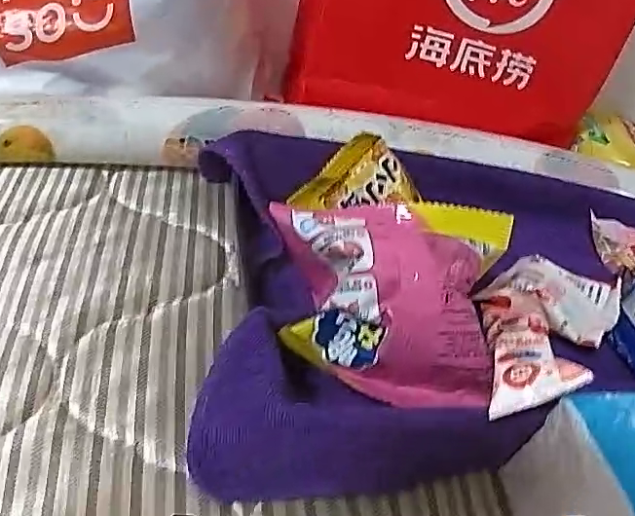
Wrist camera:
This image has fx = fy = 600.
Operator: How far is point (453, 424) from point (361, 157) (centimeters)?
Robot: The segment joining point (453, 424) and point (361, 157) has a length of 15.3 cm.
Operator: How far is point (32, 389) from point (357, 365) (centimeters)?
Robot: The segment joining point (32, 389) and point (357, 365) has a length of 13.3 cm.
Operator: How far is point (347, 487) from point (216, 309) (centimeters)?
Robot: The segment joining point (347, 487) and point (216, 309) has a length of 11.0 cm.
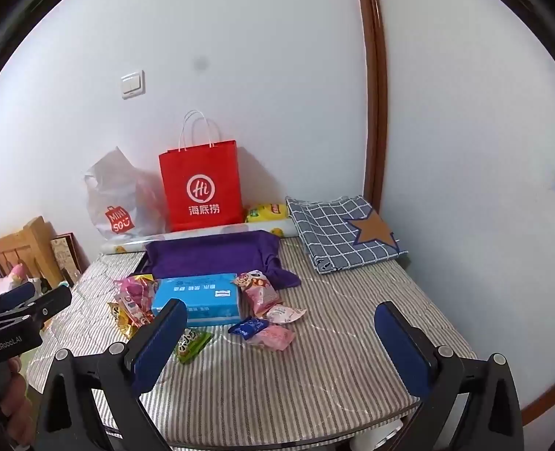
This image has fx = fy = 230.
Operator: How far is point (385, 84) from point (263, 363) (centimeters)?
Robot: The segment joining point (385, 84) and point (263, 363) has a length of 82.3 cm.
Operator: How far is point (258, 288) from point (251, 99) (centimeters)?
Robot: The segment joining point (258, 288) and point (251, 99) has a length of 55.4 cm.
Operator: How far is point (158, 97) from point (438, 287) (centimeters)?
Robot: The segment joining point (158, 97) and point (438, 287) has a length of 98.6 cm.
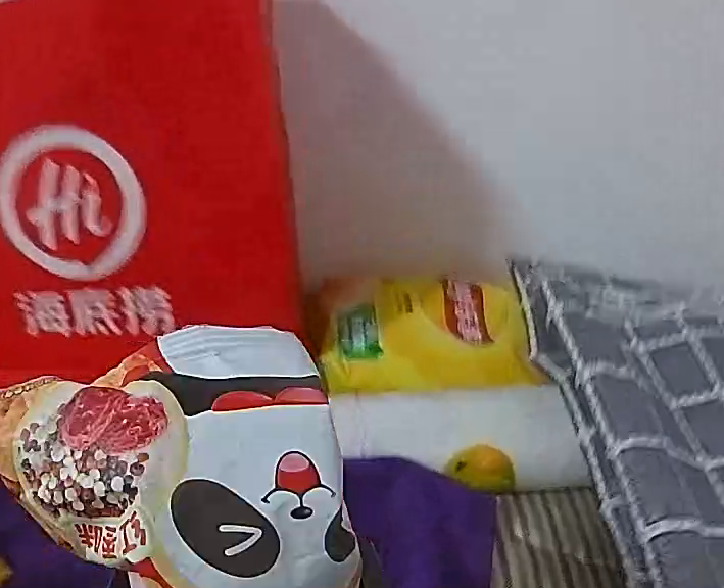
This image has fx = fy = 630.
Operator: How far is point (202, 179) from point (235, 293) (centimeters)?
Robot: The segment joining point (202, 179) and point (235, 293) has a length of 6.4 cm.
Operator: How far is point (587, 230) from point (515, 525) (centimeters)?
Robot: The segment joining point (587, 230) and point (515, 525) has a length of 23.2 cm.
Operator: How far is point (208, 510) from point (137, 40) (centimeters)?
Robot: The segment joining point (208, 510) and point (137, 40) has a length of 24.7 cm.
